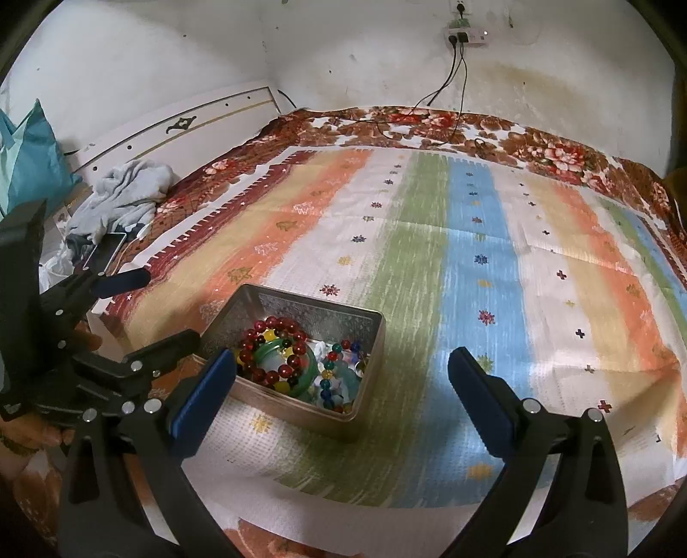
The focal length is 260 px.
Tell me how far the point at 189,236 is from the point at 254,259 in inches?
7.72

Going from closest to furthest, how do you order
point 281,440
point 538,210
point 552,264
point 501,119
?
point 281,440 → point 552,264 → point 538,210 → point 501,119

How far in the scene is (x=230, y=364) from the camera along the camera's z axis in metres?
0.10

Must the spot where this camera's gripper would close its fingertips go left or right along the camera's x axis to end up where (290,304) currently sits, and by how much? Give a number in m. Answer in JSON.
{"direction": "left", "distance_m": 0.051}

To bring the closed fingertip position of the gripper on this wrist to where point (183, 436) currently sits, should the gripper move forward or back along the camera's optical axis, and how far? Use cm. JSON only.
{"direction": "back", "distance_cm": 7.2}

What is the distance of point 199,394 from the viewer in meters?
0.07

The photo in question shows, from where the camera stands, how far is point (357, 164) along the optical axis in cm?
65.8

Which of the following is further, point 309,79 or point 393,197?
point 309,79

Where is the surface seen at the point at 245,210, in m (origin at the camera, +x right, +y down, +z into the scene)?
(-0.210, -0.143, 0.524)

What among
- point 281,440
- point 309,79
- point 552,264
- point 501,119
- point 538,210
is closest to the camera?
point 281,440

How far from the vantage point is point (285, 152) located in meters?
0.81

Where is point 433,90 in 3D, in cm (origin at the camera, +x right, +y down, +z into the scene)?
(38.9, -80.8, 87.8)

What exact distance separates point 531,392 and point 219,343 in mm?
308

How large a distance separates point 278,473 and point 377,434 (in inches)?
3.60

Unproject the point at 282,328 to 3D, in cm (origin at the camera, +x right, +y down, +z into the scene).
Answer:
(-6.3, 5.2, 26.3)

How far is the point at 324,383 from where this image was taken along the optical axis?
223 millimetres

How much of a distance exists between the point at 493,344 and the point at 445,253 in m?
0.16

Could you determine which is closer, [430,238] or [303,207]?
[430,238]

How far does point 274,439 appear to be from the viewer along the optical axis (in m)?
0.20

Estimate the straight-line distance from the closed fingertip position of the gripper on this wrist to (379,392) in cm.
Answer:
12.1

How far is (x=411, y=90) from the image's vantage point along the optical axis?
0.92 meters

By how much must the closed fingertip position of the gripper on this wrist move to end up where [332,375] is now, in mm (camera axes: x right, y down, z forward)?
(-11, 54, 102)

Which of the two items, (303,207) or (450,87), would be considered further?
(450,87)

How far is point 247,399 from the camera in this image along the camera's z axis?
20.4 cm

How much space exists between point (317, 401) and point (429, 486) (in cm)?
12.6

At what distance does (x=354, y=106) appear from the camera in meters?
1.08

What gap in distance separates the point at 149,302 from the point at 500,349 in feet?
1.55
